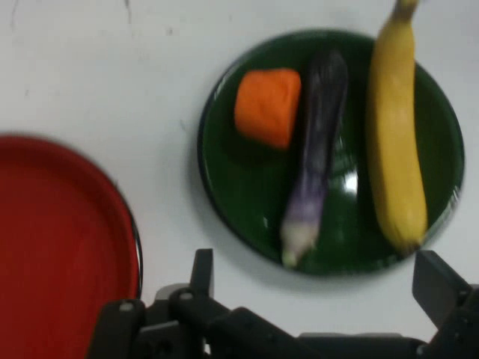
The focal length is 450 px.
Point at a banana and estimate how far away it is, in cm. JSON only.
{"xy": [396, 142], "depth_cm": 35.5}
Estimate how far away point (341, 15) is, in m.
0.460
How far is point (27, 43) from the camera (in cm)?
45.5
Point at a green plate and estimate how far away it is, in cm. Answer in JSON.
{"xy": [224, 188], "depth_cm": 37.9}
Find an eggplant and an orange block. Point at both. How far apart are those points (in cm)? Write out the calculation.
Eggplant: at (315, 157), depth: about 35.8 cm
Orange block: at (268, 107), depth: about 37.1 cm
Offset in the image plane: about 5.6 cm
Depth offset = 37.1 - 35.8 = 1.3 cm
Distance = sqrt(offset in the image plane^2 + depth offset^2) = sqrt(5.6^2 + 1.3^2) = 5.7 cm
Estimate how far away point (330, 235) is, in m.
0.370
